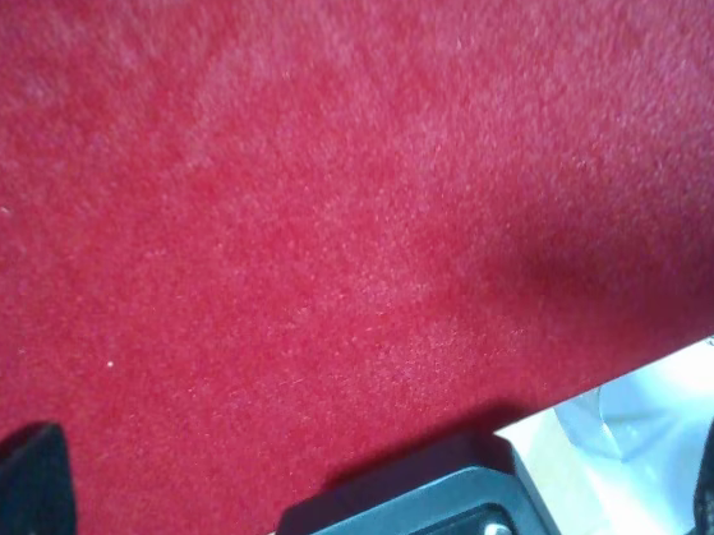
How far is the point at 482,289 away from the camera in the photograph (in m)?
0.29

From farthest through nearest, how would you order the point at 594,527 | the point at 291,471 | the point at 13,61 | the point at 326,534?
the point at 594,527 > the point at 291,471 > the point at 13,61 > the point at 326,534

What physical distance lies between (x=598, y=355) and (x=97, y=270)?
196mm

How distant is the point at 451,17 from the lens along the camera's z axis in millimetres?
268

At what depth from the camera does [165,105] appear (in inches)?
11.15

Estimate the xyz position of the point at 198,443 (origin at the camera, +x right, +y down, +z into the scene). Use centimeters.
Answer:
(-6.6, 7.3, 32.2)

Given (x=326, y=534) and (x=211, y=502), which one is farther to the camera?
(x=211, y=502)

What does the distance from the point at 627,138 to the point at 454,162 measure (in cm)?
6.1

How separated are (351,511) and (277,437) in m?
0.07

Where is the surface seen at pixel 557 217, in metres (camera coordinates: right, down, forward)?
(0.073, -0.018, 0.285)

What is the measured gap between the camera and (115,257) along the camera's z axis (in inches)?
11.83

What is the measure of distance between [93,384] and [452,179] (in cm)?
16.6

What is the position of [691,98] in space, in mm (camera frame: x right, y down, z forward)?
(115, -58, 270)

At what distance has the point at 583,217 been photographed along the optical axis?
0.28 m

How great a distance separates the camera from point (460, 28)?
269 mm

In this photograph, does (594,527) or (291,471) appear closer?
(291,471)

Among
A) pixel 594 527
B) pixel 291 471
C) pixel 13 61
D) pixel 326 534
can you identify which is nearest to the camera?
pixel 326 534

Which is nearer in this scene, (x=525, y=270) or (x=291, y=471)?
(x=525, y=270)

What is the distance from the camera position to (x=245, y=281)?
0.30 metres

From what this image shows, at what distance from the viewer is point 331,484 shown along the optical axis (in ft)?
1.06

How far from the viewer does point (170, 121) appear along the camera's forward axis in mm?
285

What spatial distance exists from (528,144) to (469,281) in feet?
0.18

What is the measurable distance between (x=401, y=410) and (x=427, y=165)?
0.326 feet
